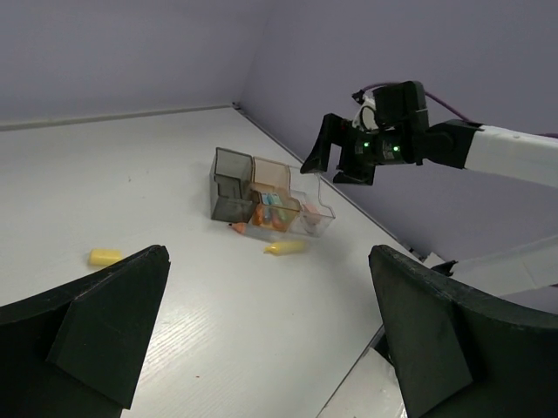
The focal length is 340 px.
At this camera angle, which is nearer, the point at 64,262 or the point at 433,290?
the point at 433,290

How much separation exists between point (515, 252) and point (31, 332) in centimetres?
54.6

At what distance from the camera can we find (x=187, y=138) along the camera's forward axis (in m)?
0.806

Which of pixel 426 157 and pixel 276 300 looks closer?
pixel 426 157

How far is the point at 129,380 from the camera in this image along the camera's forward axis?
11.4 cm

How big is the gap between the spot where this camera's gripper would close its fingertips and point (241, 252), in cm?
46.7

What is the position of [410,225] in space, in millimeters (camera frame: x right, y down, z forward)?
(328, 30, 868)

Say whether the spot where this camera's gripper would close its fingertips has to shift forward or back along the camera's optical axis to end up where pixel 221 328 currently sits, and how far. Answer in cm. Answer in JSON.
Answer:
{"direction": "forward", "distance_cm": 33.6}

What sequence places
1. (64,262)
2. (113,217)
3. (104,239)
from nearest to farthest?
(64,262), (104,239), (113,217)

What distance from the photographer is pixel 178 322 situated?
18.39 inches

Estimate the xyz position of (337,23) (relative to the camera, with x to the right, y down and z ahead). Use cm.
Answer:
(13.7, -46.2, 82.3)

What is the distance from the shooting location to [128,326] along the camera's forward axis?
11.3cm

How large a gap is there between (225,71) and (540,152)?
0.797 metres

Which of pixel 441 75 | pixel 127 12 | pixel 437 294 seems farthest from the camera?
pixel 441 75

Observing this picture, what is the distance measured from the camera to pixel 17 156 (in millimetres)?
567

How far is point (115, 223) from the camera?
21.51 inches

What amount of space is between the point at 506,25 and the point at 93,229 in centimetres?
80.9

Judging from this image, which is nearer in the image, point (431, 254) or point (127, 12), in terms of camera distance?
point (127, 12)

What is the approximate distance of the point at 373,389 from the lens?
1.673 ft

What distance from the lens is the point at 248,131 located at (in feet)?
3.132

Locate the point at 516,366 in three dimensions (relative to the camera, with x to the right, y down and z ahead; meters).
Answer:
(0.040, 0.026, 0.058)

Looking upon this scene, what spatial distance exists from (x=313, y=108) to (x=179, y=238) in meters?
0.552

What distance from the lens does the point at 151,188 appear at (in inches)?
25.12

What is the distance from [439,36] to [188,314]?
0.722m

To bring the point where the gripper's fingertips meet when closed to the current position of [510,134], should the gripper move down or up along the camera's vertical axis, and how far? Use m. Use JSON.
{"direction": "up", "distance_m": 0.117}

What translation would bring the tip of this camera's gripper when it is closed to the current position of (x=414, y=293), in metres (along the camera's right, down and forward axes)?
(0.046, 0.007, -0.048)

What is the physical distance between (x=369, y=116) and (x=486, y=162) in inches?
7.76
